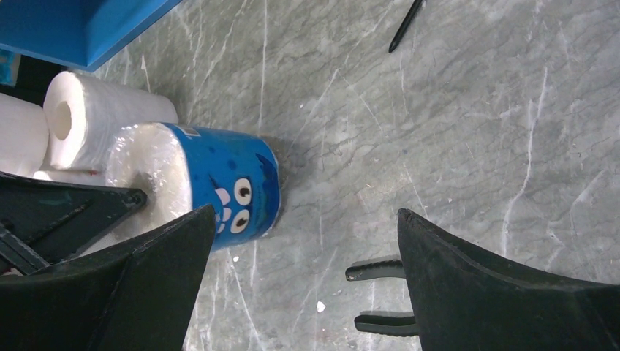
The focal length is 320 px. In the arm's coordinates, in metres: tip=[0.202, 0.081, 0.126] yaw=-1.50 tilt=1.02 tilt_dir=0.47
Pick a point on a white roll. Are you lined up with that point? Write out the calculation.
White roll: pixel (91, 106)
Spot straight below the gripper: (389, 201)
Gap right in the image ≈ -0.260 m
Gap up in the image ≈ 0.089 m
Image right, in the arm's axes = (cos(yaw), sin(yaw)) = (cos(-1.50), sin(-1.50)) = (0.071, -0.997)
Image up, in the arm's axes = (-sin(yaw), cos(yaw)) = (0.997, 0.071)
Move = gap right · image right + gap up · image up = -0.260 · (0.071, -0.997) + 0.089 · (0.997, 0.071) = (0.070, 0.266) m
New position = tip + move = (0.202, 0.081) + (0.070, 0.266) = (0.272, 0.347) m
Distance to move = √(0.070² + 0.266²) = 0.275 m
Lined up (within 0.02 m)? 0.275 ≥ 0.02, so no
